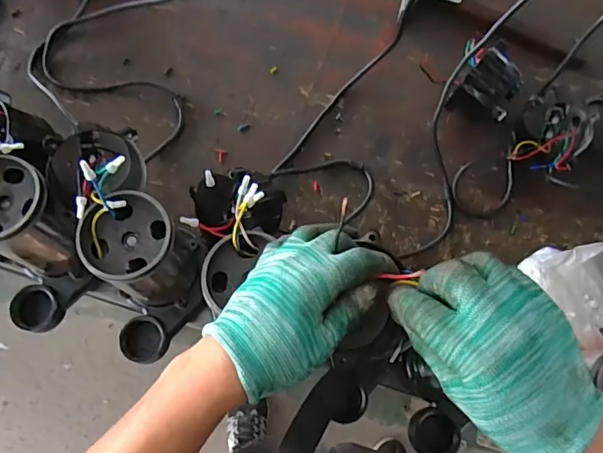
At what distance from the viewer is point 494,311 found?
290 mm

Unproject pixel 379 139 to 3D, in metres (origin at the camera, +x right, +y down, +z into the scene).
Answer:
(0.117, -0.130, 0.715)

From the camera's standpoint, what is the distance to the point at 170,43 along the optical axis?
29.48 inches

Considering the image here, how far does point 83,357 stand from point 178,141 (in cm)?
92.5

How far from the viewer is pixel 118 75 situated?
0.735 meters

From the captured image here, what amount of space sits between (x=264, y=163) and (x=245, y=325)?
39.6 cm

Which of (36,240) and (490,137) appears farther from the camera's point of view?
(490,137)

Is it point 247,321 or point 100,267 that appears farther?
point 100,267

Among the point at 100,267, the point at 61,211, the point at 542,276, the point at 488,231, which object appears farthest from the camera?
the point at 488,231

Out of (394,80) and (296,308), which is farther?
(394,80)

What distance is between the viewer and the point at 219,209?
565 millimetres

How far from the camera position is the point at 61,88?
2.349ft

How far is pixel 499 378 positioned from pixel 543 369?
0.028 metres

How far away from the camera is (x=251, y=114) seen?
2.348 ft

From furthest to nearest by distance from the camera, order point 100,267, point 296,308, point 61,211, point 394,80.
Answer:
point 394,80 > point 61,211 > point 100,267 > point 296,308

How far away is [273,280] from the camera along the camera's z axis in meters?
0.341

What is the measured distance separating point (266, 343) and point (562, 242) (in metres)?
0.523

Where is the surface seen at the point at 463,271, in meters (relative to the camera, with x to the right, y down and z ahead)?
(0.102, 0.028, 0.302)

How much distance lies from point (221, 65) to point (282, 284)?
0.515 metres

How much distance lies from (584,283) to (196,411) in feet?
1.691

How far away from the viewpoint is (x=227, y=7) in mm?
781

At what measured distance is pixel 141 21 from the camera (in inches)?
29.89

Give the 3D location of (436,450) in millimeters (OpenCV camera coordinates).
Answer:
(155, 257, 552)
